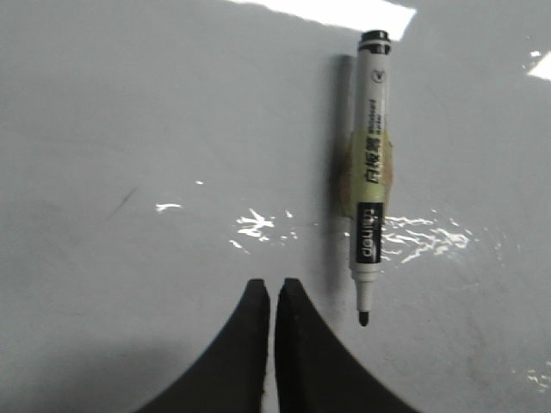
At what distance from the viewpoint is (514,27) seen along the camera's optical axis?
252 millimetres

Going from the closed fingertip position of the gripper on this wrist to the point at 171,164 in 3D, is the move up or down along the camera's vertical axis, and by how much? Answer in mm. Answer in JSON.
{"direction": "up", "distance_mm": 44}

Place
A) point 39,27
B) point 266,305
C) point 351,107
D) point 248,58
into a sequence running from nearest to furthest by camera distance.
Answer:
1. point 266,305
2. point 39,27
3. point 248,58
4. point 351,107

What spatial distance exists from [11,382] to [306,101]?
0.584 ft

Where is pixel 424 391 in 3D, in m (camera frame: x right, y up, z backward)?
(0.086, -0.117, -0.247)

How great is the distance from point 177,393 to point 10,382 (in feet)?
0.498

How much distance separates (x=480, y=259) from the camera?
0.255m

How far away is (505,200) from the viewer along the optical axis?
258mm

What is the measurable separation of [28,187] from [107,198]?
30 mm

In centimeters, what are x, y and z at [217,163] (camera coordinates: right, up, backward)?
(-2.8, 1.2, -19.9)

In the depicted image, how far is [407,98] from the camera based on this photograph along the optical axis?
0.759ft

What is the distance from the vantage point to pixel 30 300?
0.574ft

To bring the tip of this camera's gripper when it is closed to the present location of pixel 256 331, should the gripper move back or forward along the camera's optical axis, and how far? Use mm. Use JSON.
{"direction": "back", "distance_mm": 31}

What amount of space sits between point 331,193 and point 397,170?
0.041 m

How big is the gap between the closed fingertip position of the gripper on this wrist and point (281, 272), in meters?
0.097

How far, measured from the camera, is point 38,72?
0.173 metres

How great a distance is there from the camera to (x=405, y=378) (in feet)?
0.795

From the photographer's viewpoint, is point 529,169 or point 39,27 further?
point 529,169

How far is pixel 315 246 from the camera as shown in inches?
8.60

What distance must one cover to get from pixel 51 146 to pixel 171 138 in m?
0.048

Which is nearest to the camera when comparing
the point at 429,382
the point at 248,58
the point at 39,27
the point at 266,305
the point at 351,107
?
the point at 266,305

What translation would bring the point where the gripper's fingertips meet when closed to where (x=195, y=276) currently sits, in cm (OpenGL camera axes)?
(-3.7, -0.8, -8.1)

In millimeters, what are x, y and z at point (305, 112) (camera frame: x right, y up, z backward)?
(15, 39, -212)

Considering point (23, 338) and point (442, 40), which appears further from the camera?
point (442, 40)

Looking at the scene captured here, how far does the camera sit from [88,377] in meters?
0.184

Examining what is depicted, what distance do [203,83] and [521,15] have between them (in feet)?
0.642

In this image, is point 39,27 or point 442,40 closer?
point 39,27
